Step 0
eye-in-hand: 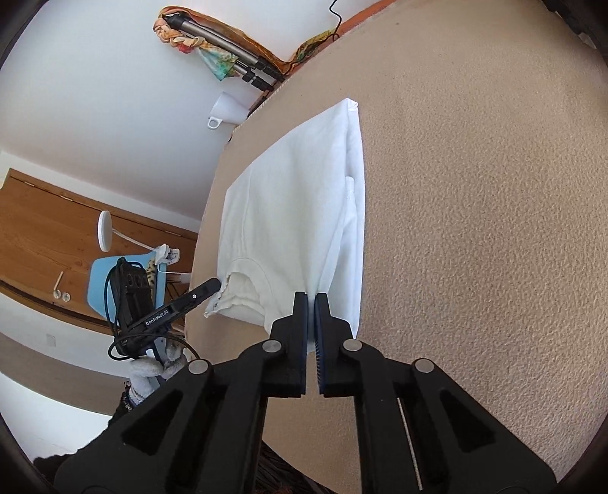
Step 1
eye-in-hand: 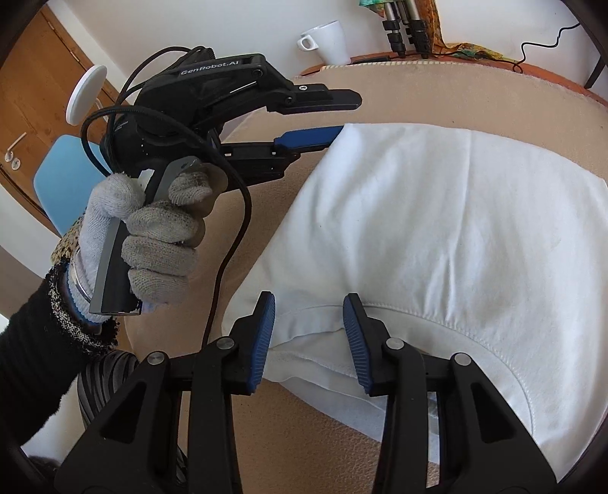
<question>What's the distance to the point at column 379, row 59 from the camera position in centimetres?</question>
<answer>31.8</answer>
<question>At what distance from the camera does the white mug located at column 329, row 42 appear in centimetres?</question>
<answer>33.1</answer>
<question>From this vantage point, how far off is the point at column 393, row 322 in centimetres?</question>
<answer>9.7</answer>
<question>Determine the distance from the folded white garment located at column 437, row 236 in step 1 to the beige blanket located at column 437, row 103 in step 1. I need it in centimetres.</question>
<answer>17.2</answer>
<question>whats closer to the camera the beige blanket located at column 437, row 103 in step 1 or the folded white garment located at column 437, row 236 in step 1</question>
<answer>folded white garment</answer>
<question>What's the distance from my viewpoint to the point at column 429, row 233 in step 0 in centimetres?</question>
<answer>12.1</answer>
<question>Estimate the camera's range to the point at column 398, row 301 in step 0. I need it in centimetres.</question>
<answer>12.6</answer>
